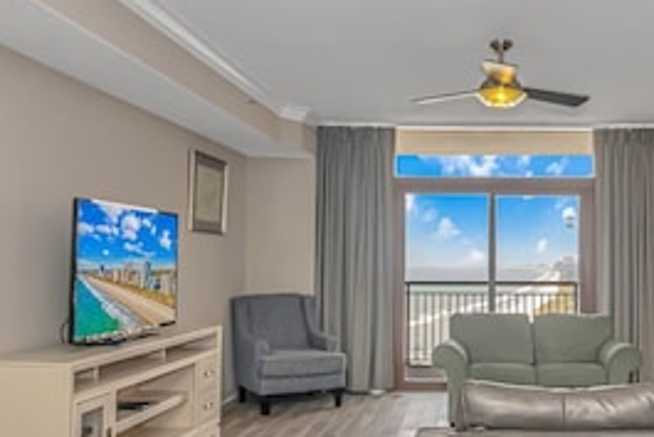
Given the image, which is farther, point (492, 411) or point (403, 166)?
point (403, 166)

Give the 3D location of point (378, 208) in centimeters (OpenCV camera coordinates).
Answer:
(53, -9, 734)

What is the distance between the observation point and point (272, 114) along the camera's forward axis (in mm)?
6660

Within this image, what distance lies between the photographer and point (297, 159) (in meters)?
7.51

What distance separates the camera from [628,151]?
6.99m

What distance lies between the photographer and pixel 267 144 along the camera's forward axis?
22.4 ft

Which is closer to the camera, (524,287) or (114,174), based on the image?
(114,174)

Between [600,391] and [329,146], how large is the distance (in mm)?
5526

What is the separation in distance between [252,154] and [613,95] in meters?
3.37

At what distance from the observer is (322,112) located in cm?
692

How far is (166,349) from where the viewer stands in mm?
5047

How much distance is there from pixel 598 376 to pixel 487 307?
2081 millimetres

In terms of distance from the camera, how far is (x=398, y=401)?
6.86 meters

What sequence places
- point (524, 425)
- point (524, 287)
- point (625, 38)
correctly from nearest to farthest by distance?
point (524, 425) < point (625, 38) < point (524, 287)

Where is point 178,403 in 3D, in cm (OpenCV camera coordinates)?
(-88, 116, 491)

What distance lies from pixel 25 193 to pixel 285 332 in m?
3.23

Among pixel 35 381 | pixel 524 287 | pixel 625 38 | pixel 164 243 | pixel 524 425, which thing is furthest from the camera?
pixel 524 287

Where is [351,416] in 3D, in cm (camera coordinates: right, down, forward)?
(23, 164, 628)

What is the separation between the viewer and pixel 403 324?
24.4 feet

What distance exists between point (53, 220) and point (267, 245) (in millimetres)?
3259

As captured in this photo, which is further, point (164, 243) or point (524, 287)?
point (524, 287)

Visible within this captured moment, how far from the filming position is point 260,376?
633cm

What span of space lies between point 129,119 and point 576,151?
162 inches
